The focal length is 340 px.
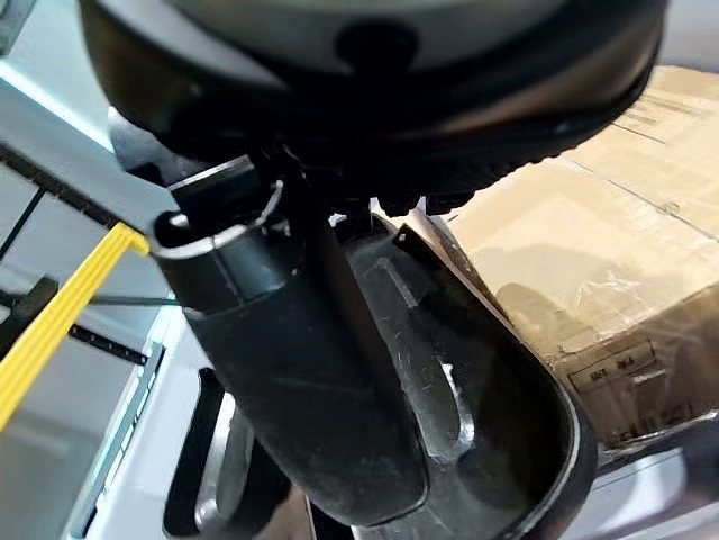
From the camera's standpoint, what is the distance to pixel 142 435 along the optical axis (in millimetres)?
324

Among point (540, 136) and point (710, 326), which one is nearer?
point (540, 136)

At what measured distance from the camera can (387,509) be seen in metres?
0.084

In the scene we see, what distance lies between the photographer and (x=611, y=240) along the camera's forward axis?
179 millimetres

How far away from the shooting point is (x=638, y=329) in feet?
0.492

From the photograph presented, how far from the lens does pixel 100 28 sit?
4.6 cm

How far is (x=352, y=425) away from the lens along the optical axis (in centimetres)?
7.2

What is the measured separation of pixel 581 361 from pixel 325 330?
5.90 inches

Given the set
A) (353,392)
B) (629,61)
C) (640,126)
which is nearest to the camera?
(629,61)

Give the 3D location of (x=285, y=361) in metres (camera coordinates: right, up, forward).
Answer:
(-0.014, -0.015, 0.064)

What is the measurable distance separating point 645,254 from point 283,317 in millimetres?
184

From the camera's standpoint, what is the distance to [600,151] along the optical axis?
0.747 ft

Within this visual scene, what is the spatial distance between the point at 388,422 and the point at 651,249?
16.7 cm

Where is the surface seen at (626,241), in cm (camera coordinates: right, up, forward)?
(13.8, 2.1, 17.4)

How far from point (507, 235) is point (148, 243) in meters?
0.221

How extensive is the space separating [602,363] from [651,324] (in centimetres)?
2.7

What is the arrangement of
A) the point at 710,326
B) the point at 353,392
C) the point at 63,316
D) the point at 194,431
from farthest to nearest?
the point at 63,316
the point at 194,431
the point at 710,326
the point at 353,392

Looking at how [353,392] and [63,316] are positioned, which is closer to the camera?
[353,392]

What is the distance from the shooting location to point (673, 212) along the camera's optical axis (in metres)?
0.168

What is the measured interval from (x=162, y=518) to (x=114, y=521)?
0.036 meters

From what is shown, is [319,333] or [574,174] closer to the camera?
[319,333]

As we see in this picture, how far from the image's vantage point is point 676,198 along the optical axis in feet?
0.564

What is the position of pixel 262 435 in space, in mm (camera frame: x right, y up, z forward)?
(-20, -32, 71)
